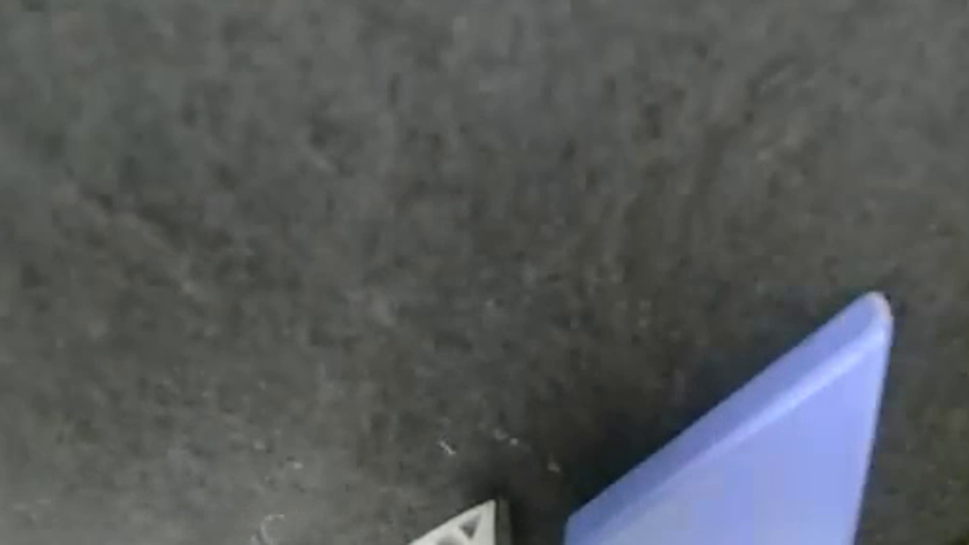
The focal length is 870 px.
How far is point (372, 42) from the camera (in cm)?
7.7
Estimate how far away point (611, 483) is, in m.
0.11
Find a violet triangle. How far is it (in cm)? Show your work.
Location: (742, 486)
Opposite edges: (626, 472), (858, 517)
Span in the image = √((858 - 626)² + (517 - 472)²) = 236 px
Physical span ≈ 2.8 cm
Depth = focal length · physical span / span in the image = 870 · 2.8 / 236 = 10.3 cm
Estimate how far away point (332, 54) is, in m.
0.08
